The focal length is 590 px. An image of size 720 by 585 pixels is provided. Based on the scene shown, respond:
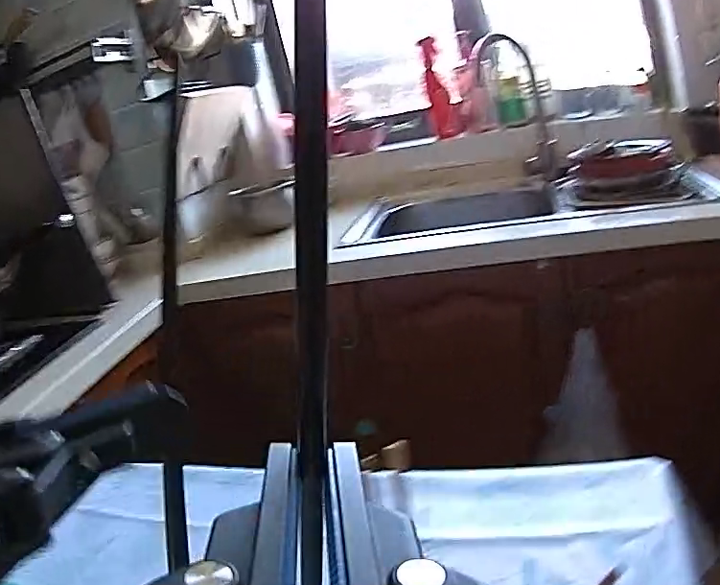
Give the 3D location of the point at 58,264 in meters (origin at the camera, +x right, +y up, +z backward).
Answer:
(-0.545, 0.054, -0.968)

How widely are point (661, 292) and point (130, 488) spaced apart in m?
0.867

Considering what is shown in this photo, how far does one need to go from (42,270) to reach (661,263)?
3.576 feet

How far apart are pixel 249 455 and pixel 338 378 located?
28.2cm

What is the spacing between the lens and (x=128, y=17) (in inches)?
41.97

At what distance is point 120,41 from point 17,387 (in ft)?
2.402

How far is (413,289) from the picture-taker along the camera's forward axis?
1.003m

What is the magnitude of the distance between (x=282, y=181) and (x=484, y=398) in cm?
71.3

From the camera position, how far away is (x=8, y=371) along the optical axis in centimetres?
81.7

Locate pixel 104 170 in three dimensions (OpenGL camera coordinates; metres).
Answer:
(-0.569, 0.279, -1.209)

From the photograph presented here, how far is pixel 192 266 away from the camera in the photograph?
120.2 centimetres

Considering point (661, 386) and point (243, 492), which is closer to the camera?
point (243, 492)

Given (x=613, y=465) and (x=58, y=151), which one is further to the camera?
(x=58, y=151)

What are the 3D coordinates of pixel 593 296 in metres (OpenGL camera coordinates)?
(0.397, -0.006, -0.940)

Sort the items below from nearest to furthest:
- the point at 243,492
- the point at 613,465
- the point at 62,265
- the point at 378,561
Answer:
the point at 378,561 < the point at 613,465 < the point at 243,492 < the point at 62,265

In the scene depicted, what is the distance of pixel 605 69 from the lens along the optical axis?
1394 mm

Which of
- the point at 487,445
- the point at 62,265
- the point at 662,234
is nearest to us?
the point at 662,234

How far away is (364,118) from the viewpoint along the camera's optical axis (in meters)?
1.555

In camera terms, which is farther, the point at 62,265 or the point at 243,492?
the point at 62,265

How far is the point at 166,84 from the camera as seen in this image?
114.4 centimetres

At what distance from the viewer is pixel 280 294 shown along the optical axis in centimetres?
105.2

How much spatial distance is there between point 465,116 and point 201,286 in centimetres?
82.0

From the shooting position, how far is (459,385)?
3.413ft
